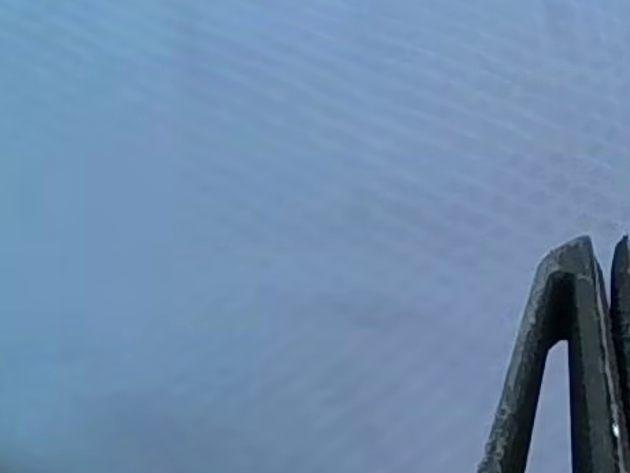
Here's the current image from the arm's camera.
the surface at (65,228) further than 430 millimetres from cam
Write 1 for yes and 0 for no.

0

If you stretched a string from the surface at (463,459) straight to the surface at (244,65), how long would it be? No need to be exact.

170 millimetres

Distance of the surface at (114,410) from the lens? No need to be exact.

297 millimetres

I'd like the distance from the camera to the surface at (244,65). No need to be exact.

337 millimetres

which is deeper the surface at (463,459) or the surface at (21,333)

the surface at (21,333)

